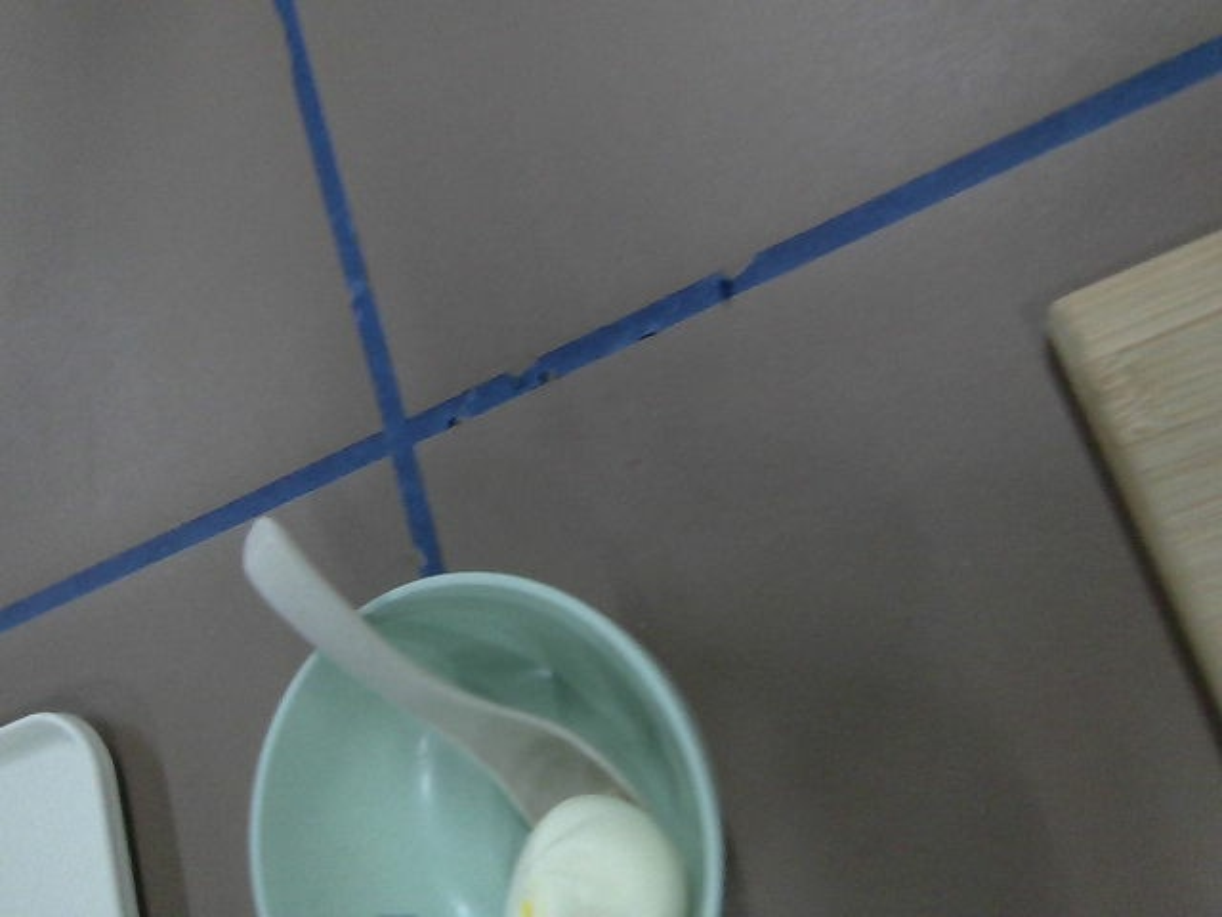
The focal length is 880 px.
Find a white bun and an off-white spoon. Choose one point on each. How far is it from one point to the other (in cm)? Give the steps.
White bun: pixel (598, 862), depth ~ 24.0 cm
Off-white spoon: pixel (354, 635), depth ~ 24.2 cm
Difference in the image plane ~ 9.1 cm
Depth difference = 24.2 - 24.0 = 0.2 cm
Total distance = sqrt(difference in the image plane**2 + depth difference**2) = sqrt(9.1**2 + 0.2**2) = 9.1 cm
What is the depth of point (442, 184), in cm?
32.8
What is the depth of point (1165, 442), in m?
0.217
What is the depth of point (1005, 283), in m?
0.251
